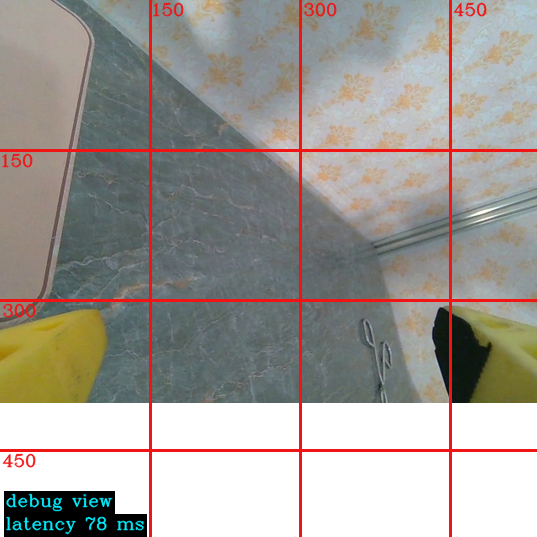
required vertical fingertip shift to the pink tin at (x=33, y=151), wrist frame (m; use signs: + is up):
+0.029
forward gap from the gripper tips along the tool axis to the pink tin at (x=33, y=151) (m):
0.071
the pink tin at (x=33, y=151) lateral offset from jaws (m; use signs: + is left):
+0.105
